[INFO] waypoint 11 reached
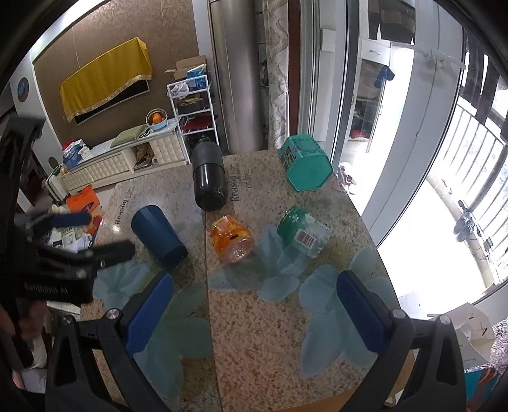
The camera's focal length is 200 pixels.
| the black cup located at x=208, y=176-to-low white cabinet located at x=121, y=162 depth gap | 1184 millimetres |
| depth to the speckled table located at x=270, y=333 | 259 millimetres |
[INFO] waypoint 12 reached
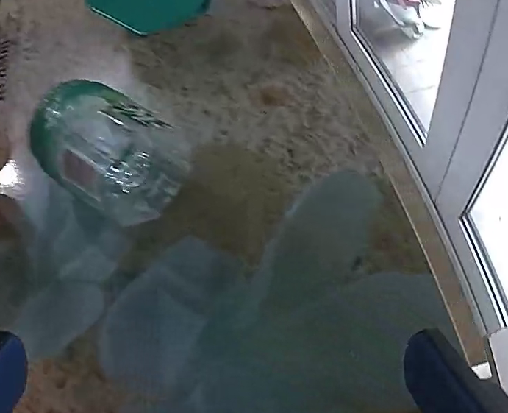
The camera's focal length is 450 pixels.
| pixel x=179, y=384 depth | 217 millimetres |
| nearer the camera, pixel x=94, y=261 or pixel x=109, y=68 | Pixel x=94, y=261 |
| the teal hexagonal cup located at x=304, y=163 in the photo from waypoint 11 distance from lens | 376 millimetres |
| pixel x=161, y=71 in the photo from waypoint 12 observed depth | 316 millimetres |
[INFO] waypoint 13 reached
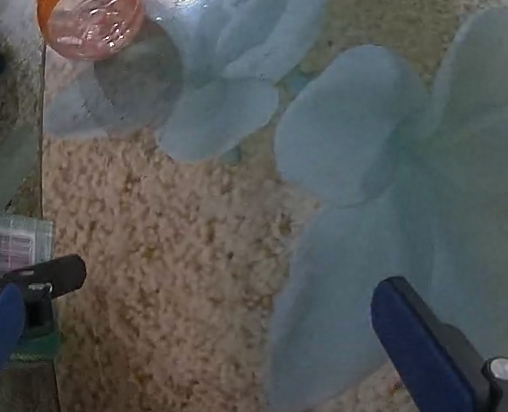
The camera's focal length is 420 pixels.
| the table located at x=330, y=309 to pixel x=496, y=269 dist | 88 millimetres |
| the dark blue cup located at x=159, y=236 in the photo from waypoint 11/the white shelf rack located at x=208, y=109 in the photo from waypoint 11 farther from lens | The white shelf rack |
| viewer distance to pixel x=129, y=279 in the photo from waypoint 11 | 320 millimetres |
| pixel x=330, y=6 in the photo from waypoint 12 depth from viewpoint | 1362 millimetres |
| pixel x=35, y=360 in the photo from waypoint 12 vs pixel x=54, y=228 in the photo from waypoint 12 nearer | Pixel x=35, y=360 in the photo from waypoint 12 |
